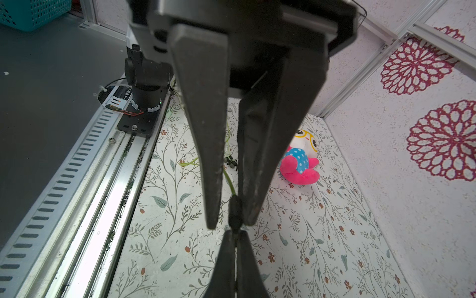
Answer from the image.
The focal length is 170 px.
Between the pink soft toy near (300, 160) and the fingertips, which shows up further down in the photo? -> The fingertips are further down in the photo.
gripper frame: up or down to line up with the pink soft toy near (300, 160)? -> To aim directly at the pink soft toy near (300, 160), the end effector must shift, in its own frame, down.
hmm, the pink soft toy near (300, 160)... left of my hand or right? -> Right!
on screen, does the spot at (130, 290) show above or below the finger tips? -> In the photo, the spot at (130, 290) is below the finger tips.
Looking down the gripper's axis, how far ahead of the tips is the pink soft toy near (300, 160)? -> The pink soft toy near (300, 160) is 347 millimeters ahead.
